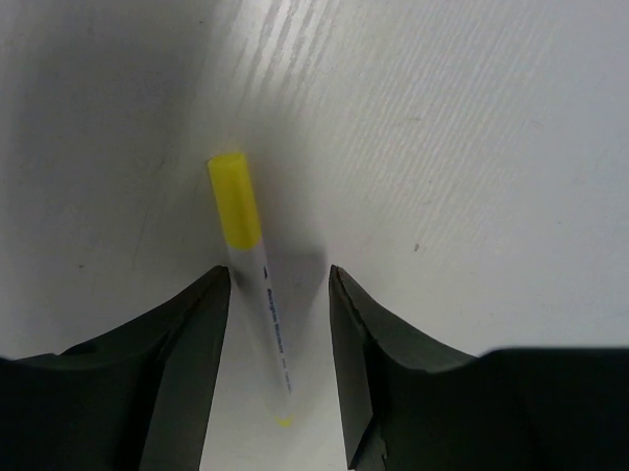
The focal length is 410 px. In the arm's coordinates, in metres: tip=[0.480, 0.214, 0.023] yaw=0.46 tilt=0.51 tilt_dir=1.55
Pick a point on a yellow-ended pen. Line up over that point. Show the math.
Yellow-ended pen: at (228, 169)
Going straight down, the gripper lands at: (275, 265)
Offset right in the picture ≈ -0.015 m
Offset up in the picture ≈ 0.039 m
Picture right, in the arm's axes = (cos(yaw), sin(yaw)) = (cos(0.46), sin(0.46)) = (0.896, 0.444)
Picture up, in the arm's axes = (-sin(yaw), cos(yaw)) = (-0.444, 0.896)
Move = offset right × picture right + offset up × picture up = -0.015 × (0.896, 0.444) + 0.039 × (-0.444, 0.896) = (-0.031, 0.028) m
New position = tip + move = (0.480, 0.214) + (-0.031, 0.028) = (0.449, 0.242) m
Distance to move = √((-0.031)² + 0.028²) = 0.042 m
Lined up already (within 0.02 m)? 0.042 ≥ 0.02, so no
